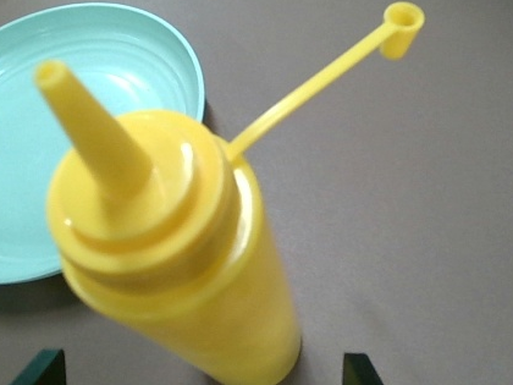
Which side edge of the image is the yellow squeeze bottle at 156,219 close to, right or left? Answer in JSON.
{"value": "left"}

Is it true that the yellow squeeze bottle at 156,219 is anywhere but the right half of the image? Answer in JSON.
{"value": "yes"}

